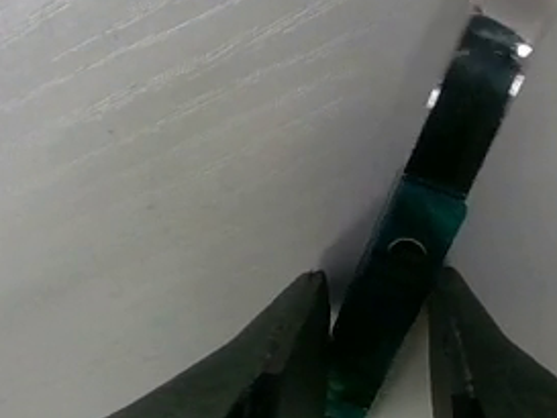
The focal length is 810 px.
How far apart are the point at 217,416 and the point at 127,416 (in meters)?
0.01

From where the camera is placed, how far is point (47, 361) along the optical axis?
6.79 inches

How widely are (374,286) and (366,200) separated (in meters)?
0.01

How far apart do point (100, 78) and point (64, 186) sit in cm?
2.3

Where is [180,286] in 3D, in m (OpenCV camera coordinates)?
(-0.018, 0.014, 0.156)

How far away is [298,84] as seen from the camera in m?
0.13

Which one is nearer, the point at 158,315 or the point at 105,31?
the point at 105,31

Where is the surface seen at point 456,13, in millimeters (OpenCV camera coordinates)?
(27, -30, 120)

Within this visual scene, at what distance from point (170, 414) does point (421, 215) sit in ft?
0.20

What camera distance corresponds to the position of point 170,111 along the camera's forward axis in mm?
138

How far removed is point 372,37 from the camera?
125 millimetres

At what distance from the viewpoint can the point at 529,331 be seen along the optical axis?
148 mm

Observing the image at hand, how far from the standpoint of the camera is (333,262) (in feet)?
0.48

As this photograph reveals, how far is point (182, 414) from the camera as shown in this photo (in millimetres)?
86

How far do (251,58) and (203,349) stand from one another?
0.205ft

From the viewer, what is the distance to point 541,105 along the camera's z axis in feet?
0.41

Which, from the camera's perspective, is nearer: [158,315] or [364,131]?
[364,131]

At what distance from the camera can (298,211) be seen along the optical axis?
5.64 inches

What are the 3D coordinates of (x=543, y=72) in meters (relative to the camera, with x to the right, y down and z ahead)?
(0.042, -0.022, 0.122)

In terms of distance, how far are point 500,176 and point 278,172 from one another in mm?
38
